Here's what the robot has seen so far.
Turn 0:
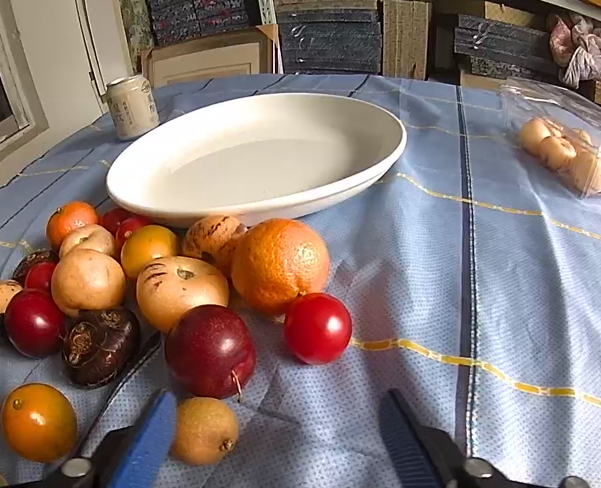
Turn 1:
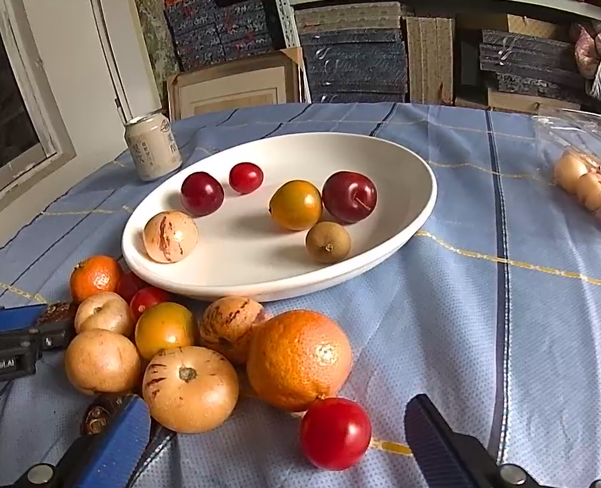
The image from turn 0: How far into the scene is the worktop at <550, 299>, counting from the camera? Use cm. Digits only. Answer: 18.1
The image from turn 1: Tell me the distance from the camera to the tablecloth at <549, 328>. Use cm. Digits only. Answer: 17.9
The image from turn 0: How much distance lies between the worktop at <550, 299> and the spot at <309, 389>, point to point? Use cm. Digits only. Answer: 15.4
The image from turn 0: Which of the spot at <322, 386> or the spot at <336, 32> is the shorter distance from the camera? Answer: spot at <322, 386>
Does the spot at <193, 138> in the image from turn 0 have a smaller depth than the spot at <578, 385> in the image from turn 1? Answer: No
